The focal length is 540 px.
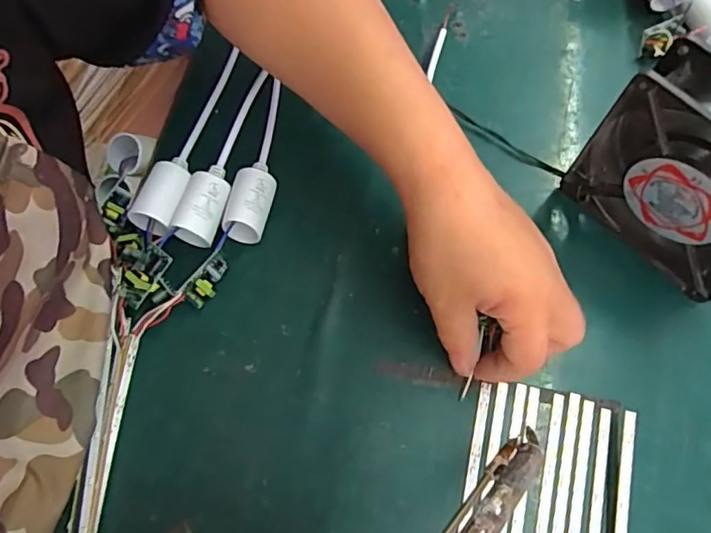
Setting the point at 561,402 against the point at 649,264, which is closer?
the point at 561,402

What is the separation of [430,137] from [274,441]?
19.7cm

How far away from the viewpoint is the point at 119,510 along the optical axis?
1.007 ft

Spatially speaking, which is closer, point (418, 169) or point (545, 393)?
point (418, 169)

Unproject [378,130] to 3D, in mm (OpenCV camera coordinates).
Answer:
(12, -72, 284)

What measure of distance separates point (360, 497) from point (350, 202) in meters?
0.19

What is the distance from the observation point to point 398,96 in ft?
0.91

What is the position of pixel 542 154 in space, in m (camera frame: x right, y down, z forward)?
(0.136, -0.081, 0.392)

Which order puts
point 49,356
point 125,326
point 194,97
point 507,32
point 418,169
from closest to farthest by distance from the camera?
1. point 418,169
2. point 49,356
3. point 125,326
4. point 507,32
5. point 194,97

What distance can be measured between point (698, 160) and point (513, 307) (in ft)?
0.41

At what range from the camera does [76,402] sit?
0.30 m

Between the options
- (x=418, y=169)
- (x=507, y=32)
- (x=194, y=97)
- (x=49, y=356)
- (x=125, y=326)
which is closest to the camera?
(x=418, y=169)

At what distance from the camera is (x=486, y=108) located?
407 millimetres

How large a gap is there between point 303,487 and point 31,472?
14.5 cm

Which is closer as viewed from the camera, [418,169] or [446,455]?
[418,169]

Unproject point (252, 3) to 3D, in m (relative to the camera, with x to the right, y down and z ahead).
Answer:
(-0.058, -0.149, 0.306)

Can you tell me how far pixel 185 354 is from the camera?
1.108ft

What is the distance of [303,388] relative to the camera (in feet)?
1.09

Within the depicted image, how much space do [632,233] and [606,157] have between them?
5.7 cm

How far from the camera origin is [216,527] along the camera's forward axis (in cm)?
30.6

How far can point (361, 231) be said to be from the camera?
14.45 inches

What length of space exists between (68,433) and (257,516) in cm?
11.5

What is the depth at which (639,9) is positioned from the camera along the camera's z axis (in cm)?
43.8
